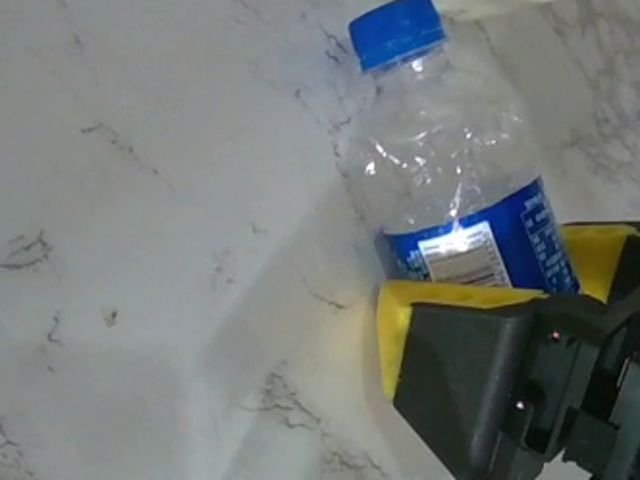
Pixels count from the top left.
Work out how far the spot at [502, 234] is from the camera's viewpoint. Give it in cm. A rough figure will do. 24 centimeters
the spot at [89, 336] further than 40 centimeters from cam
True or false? false
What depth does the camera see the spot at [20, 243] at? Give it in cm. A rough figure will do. 18 centimeters
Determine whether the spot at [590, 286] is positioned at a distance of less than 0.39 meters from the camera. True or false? true
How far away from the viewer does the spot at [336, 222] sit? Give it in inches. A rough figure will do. 10 inches
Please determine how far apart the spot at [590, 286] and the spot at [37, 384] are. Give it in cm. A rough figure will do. 20 centimeters
